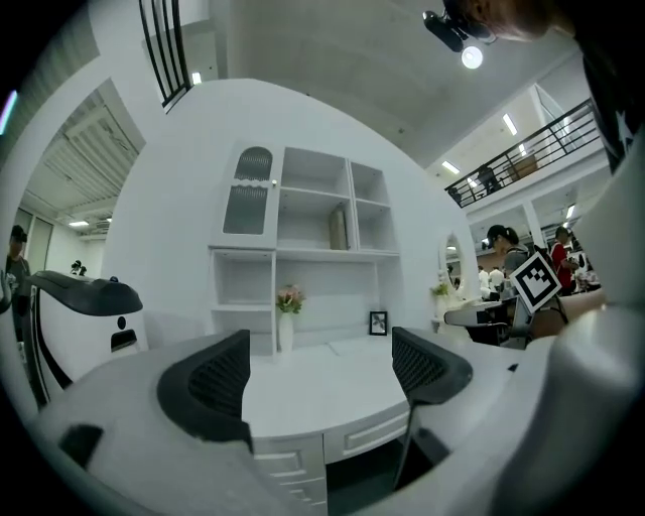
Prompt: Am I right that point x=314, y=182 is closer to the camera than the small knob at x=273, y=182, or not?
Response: no

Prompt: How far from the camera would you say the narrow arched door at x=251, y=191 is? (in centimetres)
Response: 65.5 cm.

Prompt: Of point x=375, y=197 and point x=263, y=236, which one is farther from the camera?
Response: Point x=375, y=197 is more distant.

